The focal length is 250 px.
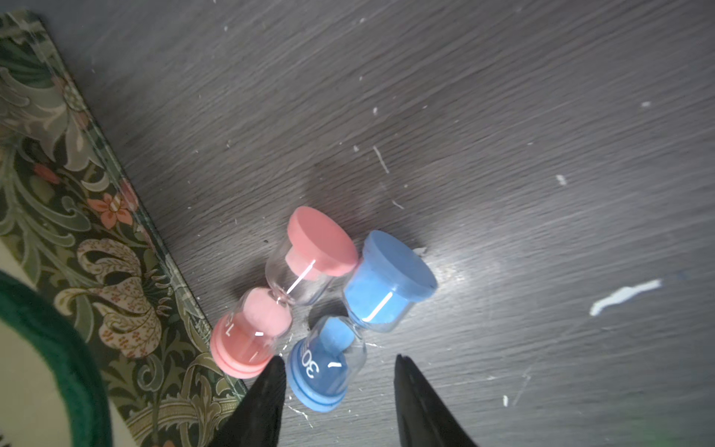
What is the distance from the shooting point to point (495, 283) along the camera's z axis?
149 mm

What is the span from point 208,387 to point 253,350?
0.260 ft

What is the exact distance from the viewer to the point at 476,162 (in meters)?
0.134

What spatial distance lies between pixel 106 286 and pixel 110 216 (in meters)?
0.046

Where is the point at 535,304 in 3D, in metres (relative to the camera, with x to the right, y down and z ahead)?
(0.110, 0.044, 0.147)

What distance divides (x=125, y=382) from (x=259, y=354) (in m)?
0.075

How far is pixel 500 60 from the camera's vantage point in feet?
0.396

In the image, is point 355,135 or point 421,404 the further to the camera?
point 355,135

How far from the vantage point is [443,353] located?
0.168 m

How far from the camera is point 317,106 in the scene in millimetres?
144

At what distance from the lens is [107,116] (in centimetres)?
17.4

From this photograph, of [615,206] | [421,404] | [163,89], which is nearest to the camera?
[421,404]

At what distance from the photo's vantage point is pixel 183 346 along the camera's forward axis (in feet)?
0.613

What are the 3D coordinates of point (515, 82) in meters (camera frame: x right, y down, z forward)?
(0.082, -0.065, 0.122)

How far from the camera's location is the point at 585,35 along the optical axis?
112 mm

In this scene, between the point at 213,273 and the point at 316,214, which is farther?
the point at 213,273

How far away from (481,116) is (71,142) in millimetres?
254
